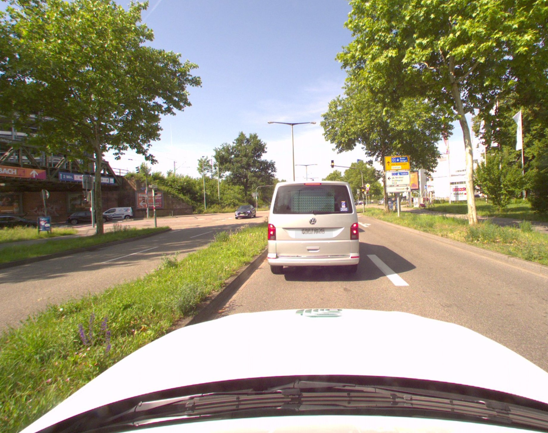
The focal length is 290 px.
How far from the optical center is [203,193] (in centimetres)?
5624

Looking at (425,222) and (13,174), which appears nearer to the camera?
(425,222)

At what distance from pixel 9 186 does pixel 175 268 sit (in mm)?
48555

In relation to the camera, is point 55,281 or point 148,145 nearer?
point 55,281

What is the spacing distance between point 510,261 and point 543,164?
13092 millimetres

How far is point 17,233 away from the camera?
21455 millimetres

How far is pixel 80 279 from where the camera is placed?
24.2ft

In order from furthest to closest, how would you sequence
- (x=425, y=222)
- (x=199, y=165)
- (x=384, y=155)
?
(x=199, y=165)
(x=384, y=155)
(x=425, y=222)

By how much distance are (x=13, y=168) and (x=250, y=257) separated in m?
36.5

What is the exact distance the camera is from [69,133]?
17379mm

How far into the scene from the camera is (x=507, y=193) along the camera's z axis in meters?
20.0

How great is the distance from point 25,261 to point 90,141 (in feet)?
28.2

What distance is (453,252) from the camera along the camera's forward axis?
25.2 ft

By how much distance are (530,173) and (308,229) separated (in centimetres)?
2302

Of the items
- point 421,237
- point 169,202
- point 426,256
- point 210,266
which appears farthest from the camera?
point 169,202

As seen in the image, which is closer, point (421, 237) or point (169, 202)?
point (421, 237)

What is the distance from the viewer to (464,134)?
10950mm

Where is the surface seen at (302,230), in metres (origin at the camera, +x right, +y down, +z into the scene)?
(0.58, 0.27, 5.58)

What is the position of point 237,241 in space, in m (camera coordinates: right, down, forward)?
(-1.10, 0.78, 9.66)

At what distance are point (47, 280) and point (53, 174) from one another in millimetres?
36600

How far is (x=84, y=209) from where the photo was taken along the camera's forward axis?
45.8 meters

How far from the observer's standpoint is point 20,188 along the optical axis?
44.0 metres

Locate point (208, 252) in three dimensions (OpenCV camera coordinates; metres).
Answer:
(-1.67, 0.92, 8.03)
